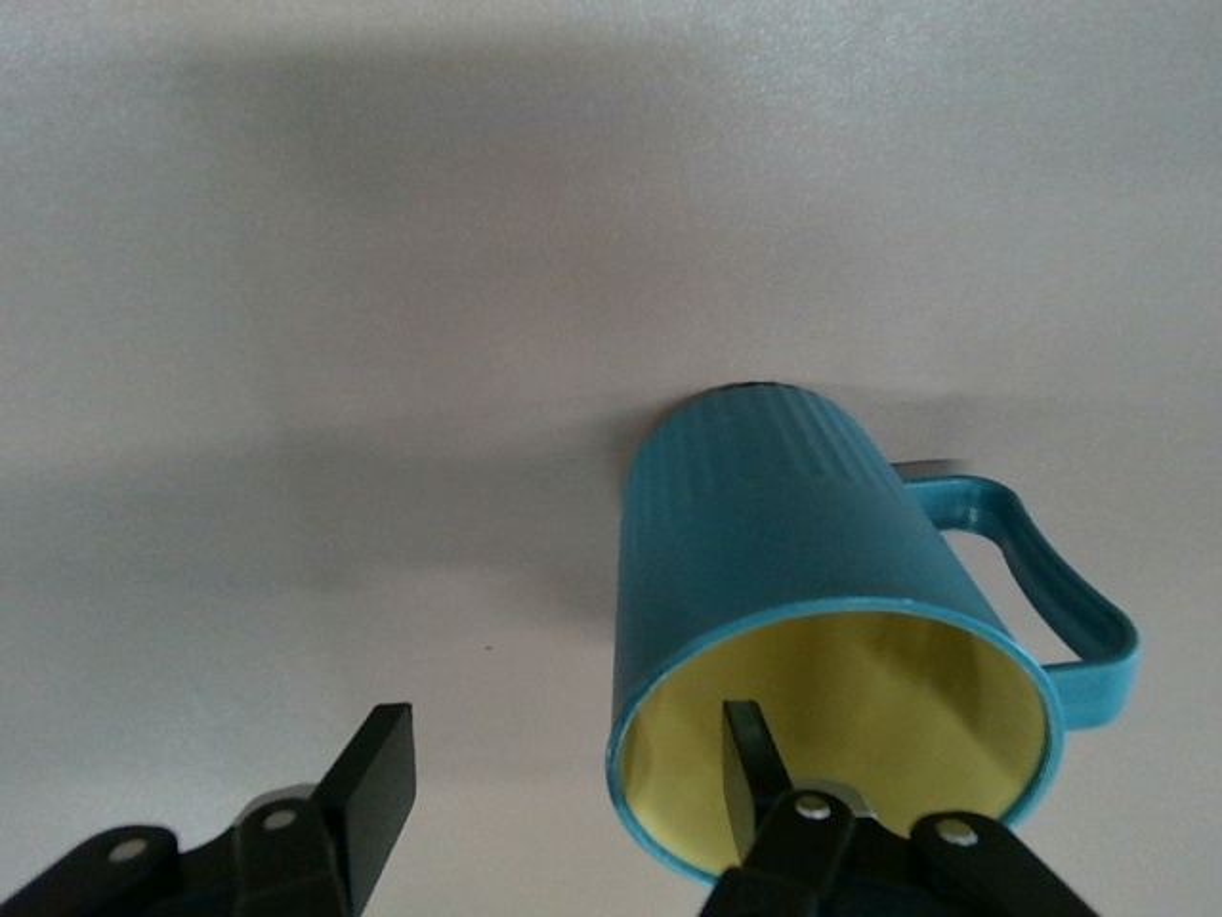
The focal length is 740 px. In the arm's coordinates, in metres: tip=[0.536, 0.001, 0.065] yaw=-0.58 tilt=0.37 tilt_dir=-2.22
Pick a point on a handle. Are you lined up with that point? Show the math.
Handle: pixel (1093, 686)
Where the gripper would land: (584, 546)
Offset right in the picture ≈ 0.105 m
Offset up in the picture ≈ 0.022 m (measured parallel to the ground, though from here the point appears below the landing spot)
Picture right, in the arm's axes = (cos(yaw), sin(yaw)) = (cos(-0.58), sin(-0.58)) = (0.836, -0.548)
Picture up, in the arm's axes = (-sin(yaw), cos(yaw)) = (0.548, 0.836)
Move = offset right * picture right + offset up * picture up = 0.105 * (0.836, -0.548) + 0.022 * (0.548, 0.836) = (0.100, -0.039) m
New position = tip + move = (0.536, 0.001) + (0.100, -0.039) = (0.636, -0.038) m
Distance to move = sqrt(0.100^2 + (-0.039)^2) = 0.107 m
Lined up (within 0.02 m)? 0.107 >= 0.02, so no
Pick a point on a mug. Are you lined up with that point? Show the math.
Mug: pixel (795, 581)
Where the gripper would land: (584, 546)
Offset right in the picture ≈ 0.041 m
Offset up in the picture ≈ 0.053 m (measured parallel to the ground, though from here the point appears below the landing spot)
Picture right, in the arm's axes = (cos(yaw), sin(yaw)) = (cos(-0.58), sin(-0.58)) = (0.836, -0.548)
Picture up, in the arm's axes = (-sin(yaw), cos(yaw)) = (0.548, 0.836)
Move = offset right * picture right + offset up * picture up = 0.041 * (0.836, -0.548) + 0.053 * (0.548, 0.836) = (0.063, 0.022) m
New position = tip + move = (0.536, 0.001) + (0.063, 0.022) = (0.599, 0.023) m
Distance to move = sqrt(0.063^2 + 0.022^2) = 0.067 m
Lined up (within 0.02 m)? 0.067 >= 0.02, so no
